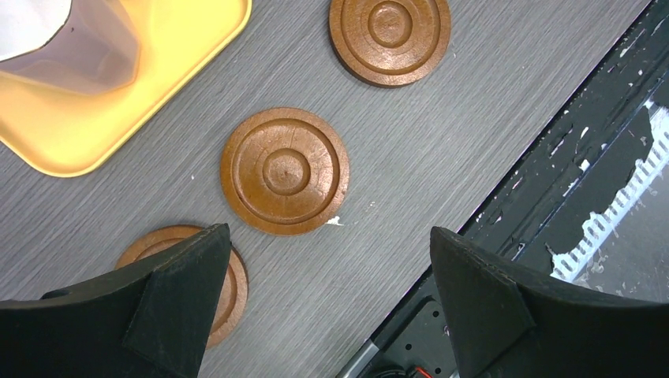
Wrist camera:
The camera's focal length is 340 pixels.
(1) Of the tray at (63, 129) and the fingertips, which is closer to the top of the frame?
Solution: The tray at (63, 129) is closer to the top edge than the fingertips.
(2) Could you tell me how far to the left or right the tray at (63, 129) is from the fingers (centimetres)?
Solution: I'd say 21.2 cm to the left.
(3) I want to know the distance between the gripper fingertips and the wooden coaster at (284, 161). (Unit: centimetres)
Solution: Distance is 15.6 cm.
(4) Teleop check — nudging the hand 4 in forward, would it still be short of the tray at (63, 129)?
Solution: Yes
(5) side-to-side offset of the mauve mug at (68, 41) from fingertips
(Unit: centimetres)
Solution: From here, 13.6 cm to the left.
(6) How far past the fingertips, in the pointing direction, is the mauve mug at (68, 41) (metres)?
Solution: 0.091 m along the approach axis.
